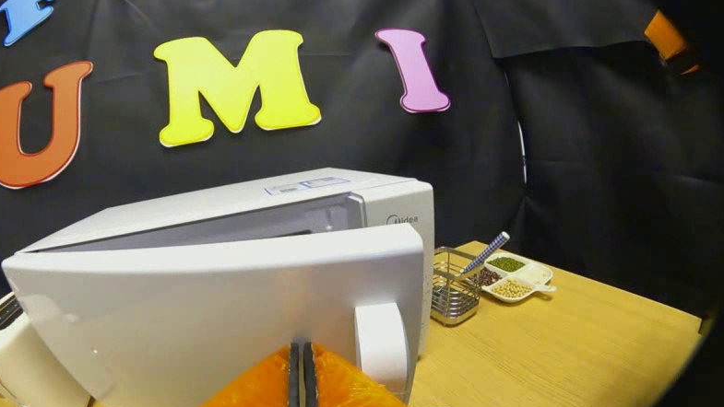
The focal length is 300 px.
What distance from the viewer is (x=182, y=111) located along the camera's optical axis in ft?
1.591

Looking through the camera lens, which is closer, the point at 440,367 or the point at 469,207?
the point at 440,367

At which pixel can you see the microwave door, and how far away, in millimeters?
(219,313), 114 millimeters

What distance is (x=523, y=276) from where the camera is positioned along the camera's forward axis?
0.460 m

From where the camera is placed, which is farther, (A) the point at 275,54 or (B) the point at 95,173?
(A) the point at 275,54

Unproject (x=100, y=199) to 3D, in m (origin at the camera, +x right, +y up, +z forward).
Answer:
(-0.496, 0.017, 0.400)

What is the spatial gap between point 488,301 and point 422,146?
461 mm

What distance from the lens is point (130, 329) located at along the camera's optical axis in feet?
0.339

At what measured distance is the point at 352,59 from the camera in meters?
0.653

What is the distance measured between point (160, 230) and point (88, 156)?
1.454 feet

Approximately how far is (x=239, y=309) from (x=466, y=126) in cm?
81.7

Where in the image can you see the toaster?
[21,368]

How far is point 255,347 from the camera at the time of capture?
0.123 metres

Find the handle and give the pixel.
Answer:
[382, 345]

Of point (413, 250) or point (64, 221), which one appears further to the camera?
point (64, 221)

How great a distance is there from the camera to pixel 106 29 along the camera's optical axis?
349 mm

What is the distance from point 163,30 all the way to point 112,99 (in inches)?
8.55

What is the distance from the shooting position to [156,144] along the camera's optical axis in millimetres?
463

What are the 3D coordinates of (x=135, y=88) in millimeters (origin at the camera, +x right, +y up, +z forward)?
(-442, 279, 423)

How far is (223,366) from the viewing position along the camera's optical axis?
0.396ft
